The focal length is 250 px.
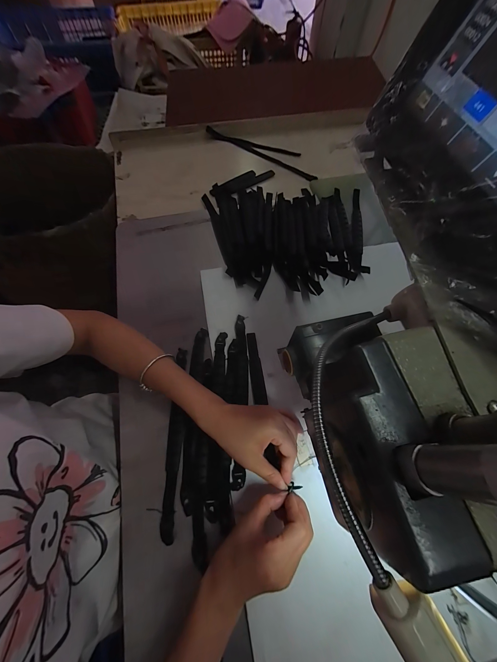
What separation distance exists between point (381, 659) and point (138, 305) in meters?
0.519

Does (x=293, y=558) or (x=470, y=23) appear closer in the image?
(x=470, y=23)

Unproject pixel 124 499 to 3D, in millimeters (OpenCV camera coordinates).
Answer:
(-183, 250, 364)

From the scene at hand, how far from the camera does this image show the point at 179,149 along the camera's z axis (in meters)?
0.578

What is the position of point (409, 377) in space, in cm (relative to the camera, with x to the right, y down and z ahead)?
(8.2, 2.4, 12.5)

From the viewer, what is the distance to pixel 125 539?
330 mm

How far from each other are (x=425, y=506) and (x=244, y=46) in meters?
2.781

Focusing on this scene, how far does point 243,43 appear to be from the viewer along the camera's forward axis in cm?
180.2

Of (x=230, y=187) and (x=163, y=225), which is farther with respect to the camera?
(x=230, y=187)

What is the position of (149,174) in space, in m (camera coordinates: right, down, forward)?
(-0.211, -0.336, 0.538)

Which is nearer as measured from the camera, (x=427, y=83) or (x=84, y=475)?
(x=427, y=83)

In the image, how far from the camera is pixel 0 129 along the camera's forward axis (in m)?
0.787

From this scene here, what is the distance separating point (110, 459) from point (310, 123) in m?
0.818

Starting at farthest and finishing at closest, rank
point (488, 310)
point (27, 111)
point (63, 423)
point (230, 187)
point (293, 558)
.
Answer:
point (27, 111) → point (230, 187) → point (63, 423) → point (293, 558) → point (488, 310)

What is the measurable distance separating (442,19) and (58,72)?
1233 millimetres

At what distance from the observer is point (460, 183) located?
138 millimetres

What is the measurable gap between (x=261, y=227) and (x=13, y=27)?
2.119 metres

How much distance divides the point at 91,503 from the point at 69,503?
0.029m

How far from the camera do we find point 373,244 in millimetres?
469

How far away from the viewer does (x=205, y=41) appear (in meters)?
1.631

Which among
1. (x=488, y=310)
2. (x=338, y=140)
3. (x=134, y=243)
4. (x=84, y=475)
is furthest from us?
(x=338, y=140)

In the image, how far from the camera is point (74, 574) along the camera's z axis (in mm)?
264

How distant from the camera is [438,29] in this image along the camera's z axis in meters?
0.155
